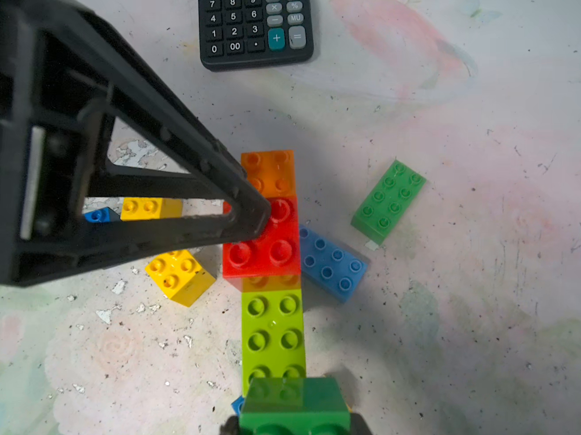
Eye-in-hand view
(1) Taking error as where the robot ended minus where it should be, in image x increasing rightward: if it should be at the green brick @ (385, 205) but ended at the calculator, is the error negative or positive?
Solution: negative
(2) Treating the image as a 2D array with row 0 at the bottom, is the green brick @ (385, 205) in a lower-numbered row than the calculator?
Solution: yes
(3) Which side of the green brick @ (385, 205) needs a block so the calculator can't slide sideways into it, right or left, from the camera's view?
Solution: left
